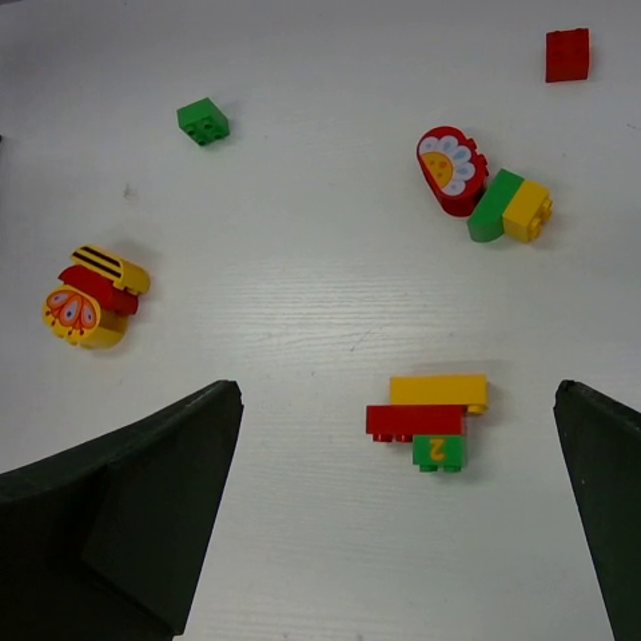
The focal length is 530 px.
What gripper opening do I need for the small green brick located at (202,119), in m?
Around 0.04 metres across.
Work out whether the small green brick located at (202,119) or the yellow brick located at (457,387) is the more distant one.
The small green brick is deeper.
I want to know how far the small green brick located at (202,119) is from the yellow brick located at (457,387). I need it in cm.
They're about 32 centimetres apart.
